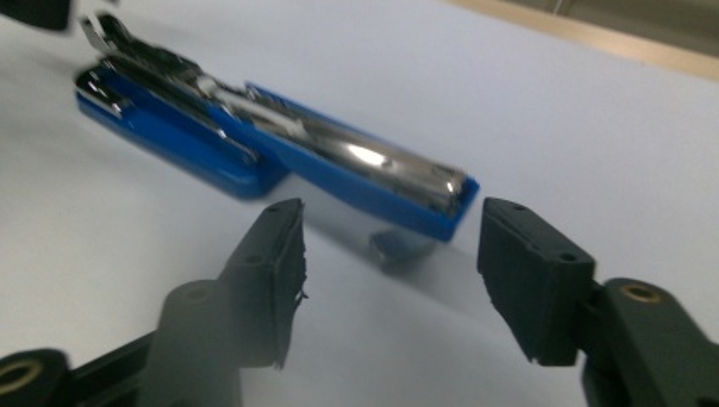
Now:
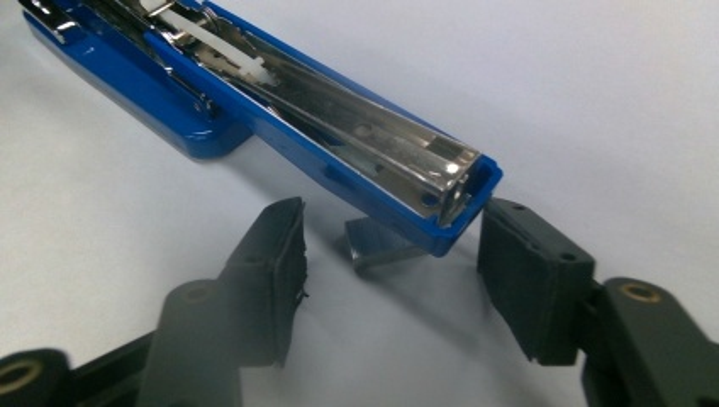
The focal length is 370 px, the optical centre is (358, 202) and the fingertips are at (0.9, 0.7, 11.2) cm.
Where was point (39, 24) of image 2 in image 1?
[93, 104]
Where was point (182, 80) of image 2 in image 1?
[234, 141]
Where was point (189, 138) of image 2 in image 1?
[239, 183]
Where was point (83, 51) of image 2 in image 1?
[139, 124]
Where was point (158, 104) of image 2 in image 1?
[210, 161]
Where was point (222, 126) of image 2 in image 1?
[265, 173]
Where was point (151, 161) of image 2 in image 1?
[203, 202]
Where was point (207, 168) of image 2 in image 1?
[251, 206]
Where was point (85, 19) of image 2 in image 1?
[141, 100]
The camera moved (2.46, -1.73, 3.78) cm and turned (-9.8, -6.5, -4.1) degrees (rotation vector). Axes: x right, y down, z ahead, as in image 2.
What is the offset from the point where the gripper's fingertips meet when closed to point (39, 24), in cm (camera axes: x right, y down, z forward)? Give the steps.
Match in image 1: (93, 104)
Lens distortion: small
With the camera's turn undone = (93, 104) rotated by (9.8, 6.5, 4.1) degrees = (147, 25)
Parallax in x = 147 - 39 = 108 px
Pixels from centre = 147 - 358 = -211 px
Depth = (focal length * move right - pixels from centre * move ahead) / parallax = (370 * 2.46 - (-211) * 3.78) / 108 = (910.2 - (-797.58)) / 108 = 1707.78 / 108 = 15.8 cm
Right of the camera = (x - centre x) * depth / focal length = (39 - 358) * 15.8 / 370 = -13.6 cm
Down from the camera = (y - centre y) * depth / focal length = (24 - 202) * 15.8 / 370 = -7.6 cm
Offset = (right, down, depth) - fingertips = (-13.6, -7.6, 15.8) - (0.9, 0.7, 11.2) = (-14.5, -8.3, 4.6) cm
Would the fingertips close on that exact spot? no
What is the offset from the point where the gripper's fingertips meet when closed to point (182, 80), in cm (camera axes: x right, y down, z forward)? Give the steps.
Match in image 1: (234, 141)
Lens distortion: small
With the camera's turn undone = (234, 141) rotated by (9.8, 6.5, 4.1) degrees = (282, 69)
Parallax in x = 282 - 182 = 100 px
Pixels from centre = 282 - 358 = -76 px
Depth = (focal length * move right - pixels from centre * move ahead) / parallax = (370 * 2.46 - (-76) * 3.78) / 100 = (910.2 - (-287.28)) / 100 = 1197.48 / 100 = 12.0 cm
Right of the camera = (x - centre x) * depth / focal length = (182 - 358) * 12.0 / 370 = -5.7 cm
Down from the camera = (y - centre y) * depth / focal length = (80 - 202) * 12.0 / 370 = -4.0 cm
Offset = (right, down, depth) - fingertips = (-5.7, -4.0, 12.0) - (0.9, 0.7, 11.2) = (-6.6, -4.7, 0.8) cm
Would the fingertips close on that exact spot? no
